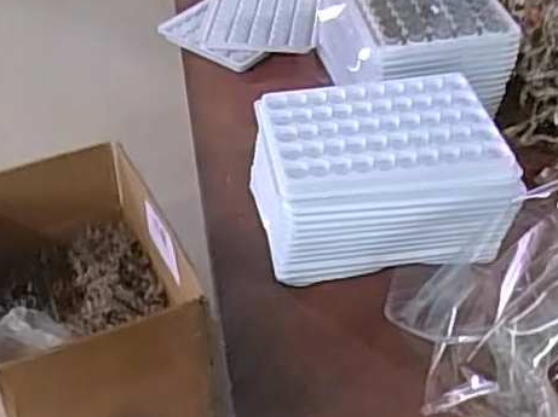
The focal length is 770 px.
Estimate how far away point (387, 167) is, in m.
0.41
